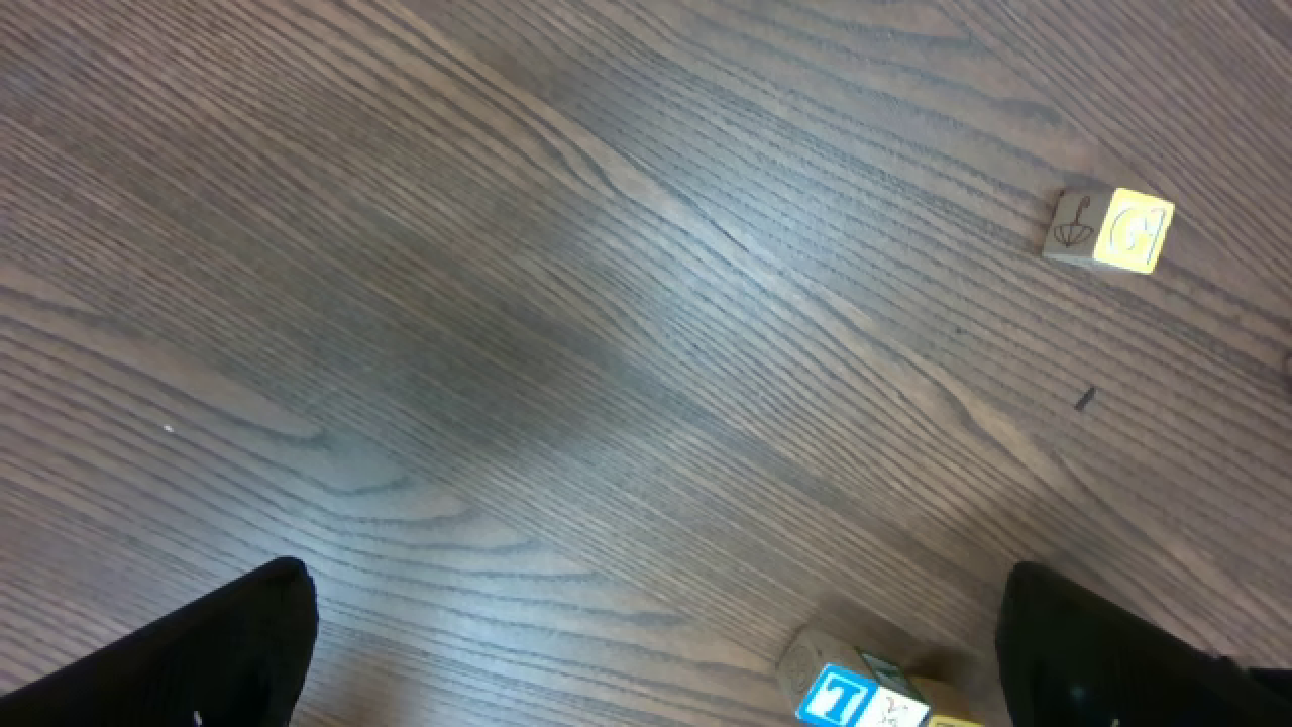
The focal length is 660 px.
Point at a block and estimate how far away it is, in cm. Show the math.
Location: (1105, 235)
Opposite edges: (1098, 268), (1119, 188)
Size in pixels = sqrt((1119 - 1098)^2 + (268 - 188)^2) = 83 px
True size: about 3.3 cm
Depth = focal length * true size / size in pixels = 660 * 3.3 / 83 = 26.2 cm
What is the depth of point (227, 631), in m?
0.072
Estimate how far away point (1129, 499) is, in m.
0.331
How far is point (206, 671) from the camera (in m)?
0.068
